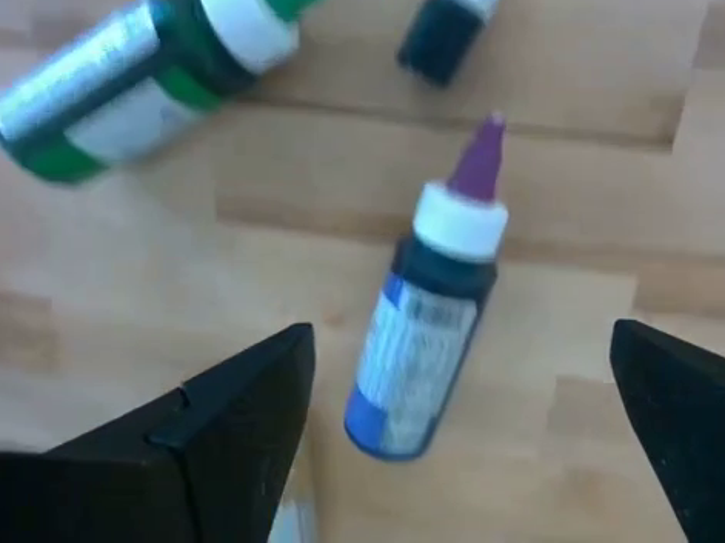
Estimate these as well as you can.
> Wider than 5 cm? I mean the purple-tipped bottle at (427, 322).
Nope.
